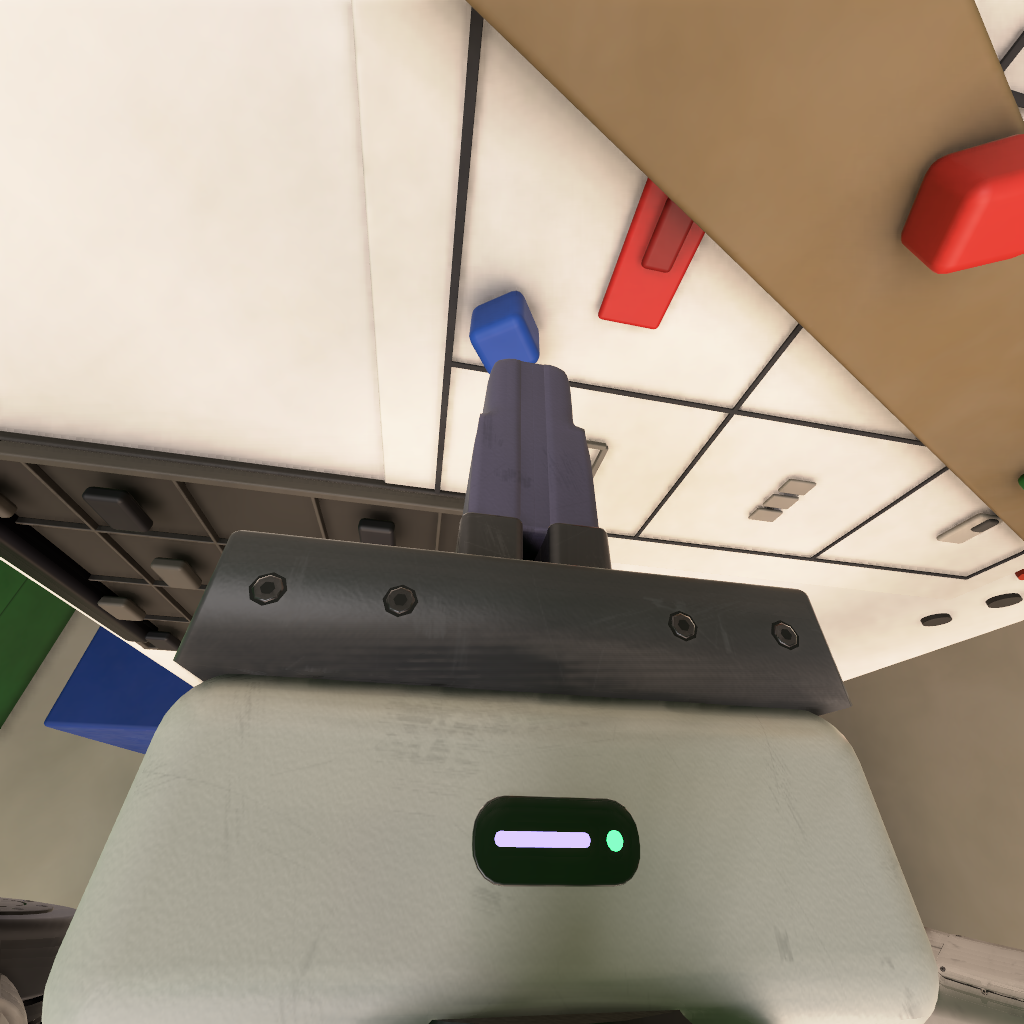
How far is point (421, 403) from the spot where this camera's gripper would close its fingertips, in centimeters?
15.7

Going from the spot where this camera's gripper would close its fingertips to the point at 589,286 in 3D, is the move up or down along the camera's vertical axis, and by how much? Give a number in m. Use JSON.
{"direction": "up", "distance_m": 0.080}

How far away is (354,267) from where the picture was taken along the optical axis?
0.209 metres

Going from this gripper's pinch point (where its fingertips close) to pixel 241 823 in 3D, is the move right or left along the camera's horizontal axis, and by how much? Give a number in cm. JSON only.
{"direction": "left", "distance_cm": 3.0}

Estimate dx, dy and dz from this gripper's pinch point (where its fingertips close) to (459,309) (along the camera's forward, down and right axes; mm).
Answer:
(92, -73, -28)

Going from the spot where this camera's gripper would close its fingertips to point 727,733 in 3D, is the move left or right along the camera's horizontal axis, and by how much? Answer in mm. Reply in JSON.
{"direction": "right", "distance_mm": 28}

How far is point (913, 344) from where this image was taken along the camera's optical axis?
0.649ft

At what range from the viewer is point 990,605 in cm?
48.7

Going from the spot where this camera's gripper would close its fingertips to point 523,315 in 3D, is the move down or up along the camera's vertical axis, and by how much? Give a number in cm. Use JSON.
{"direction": "up", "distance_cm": 6.1}

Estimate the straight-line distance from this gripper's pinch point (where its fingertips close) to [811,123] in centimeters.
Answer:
12.8

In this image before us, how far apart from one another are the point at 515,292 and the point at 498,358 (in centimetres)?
3.1

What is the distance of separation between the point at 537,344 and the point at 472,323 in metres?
0.032

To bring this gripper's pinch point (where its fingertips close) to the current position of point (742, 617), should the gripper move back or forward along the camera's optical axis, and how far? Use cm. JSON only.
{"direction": "back", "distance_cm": 5.7}

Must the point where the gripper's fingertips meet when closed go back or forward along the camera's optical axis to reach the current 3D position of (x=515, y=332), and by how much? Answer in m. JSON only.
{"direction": "forward", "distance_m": 0.071}

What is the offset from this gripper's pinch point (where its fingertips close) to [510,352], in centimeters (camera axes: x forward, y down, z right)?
(8.0, -4.7, -0.2)

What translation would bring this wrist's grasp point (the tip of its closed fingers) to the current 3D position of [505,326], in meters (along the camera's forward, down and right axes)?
(0.070, -0.056, -0.005)

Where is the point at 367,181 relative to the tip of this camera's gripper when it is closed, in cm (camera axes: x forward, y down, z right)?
(4.9, -10.5, -6.0)

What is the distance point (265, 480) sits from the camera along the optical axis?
1.034ft

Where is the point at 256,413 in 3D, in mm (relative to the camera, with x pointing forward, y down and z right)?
(284, -63, -165)

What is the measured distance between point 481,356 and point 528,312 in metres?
0.031
